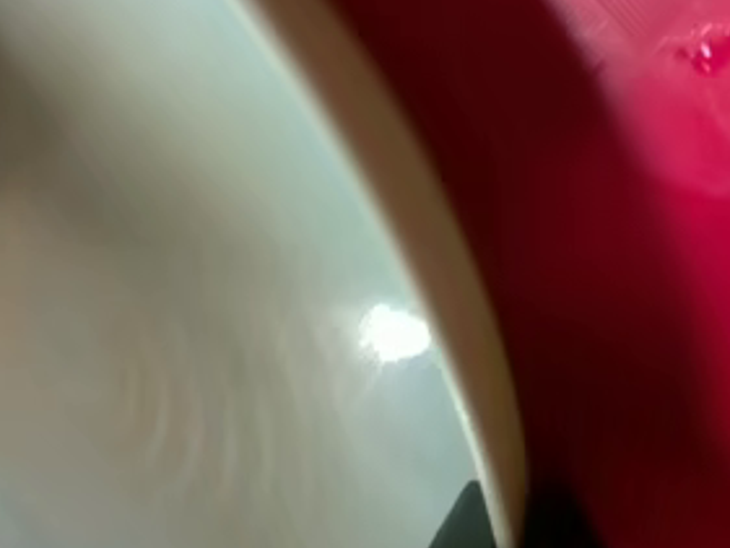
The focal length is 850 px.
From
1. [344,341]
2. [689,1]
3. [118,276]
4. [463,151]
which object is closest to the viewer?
[689,1]

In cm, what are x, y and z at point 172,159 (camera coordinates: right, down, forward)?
(-2.5, -1.5, 11.7)

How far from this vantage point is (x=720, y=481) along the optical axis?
8.3cm

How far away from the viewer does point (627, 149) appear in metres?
0.07

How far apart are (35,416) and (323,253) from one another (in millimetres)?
88

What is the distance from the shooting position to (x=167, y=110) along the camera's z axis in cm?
11.4

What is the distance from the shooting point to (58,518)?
17.4 centimetres

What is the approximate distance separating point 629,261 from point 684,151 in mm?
13

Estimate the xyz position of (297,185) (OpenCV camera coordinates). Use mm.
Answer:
(-8, -11, 104)

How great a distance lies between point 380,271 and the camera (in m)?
0.10

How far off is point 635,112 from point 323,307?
50 mm

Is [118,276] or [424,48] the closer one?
[424,48]

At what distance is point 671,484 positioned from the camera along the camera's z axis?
0.09 metres

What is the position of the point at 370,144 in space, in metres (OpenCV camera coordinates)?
(0.001, -0.014, 0.092)

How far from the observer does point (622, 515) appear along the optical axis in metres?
0.09

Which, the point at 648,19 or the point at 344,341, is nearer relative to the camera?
the point at 648,19

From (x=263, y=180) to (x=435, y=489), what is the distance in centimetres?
4.4

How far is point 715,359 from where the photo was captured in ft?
0.26

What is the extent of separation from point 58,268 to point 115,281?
0.01 metres

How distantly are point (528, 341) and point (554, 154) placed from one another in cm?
2.2

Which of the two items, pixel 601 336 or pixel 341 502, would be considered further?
pixel 341 502

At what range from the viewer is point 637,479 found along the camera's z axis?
3.52 inches

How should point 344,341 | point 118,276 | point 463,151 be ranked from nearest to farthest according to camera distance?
point 463,151 → point 344,341 → point 118,276
